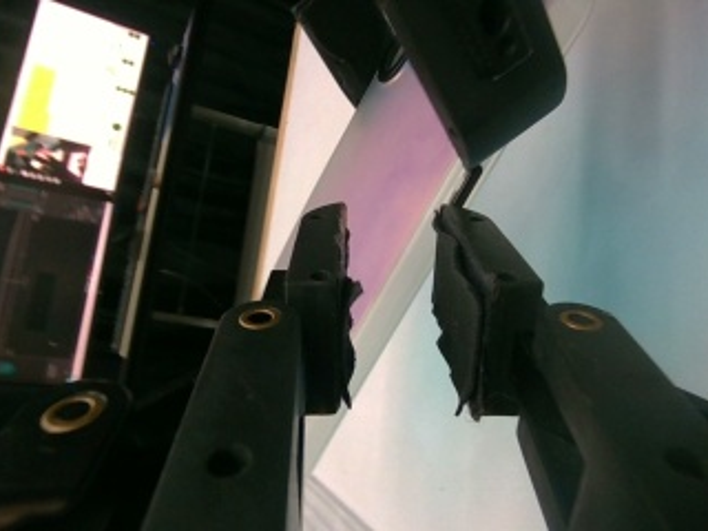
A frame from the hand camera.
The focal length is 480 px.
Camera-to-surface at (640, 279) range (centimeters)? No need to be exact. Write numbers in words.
fourteen centimetres
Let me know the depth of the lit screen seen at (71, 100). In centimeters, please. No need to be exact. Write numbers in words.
one hundred sixty centimetres
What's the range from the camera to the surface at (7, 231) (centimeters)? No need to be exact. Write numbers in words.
one hundred forty-five centimetres
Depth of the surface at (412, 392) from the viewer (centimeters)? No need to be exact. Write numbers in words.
twenty-three centimetres
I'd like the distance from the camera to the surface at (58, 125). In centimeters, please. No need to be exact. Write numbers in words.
one hundred fifty-seven centimetres
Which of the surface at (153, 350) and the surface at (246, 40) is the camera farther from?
the surface at (246, 40)
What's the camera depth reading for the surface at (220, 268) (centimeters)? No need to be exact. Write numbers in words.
one hundred eighty-four centimetres
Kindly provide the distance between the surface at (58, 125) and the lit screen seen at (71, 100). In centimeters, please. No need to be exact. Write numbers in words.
ten centimetres
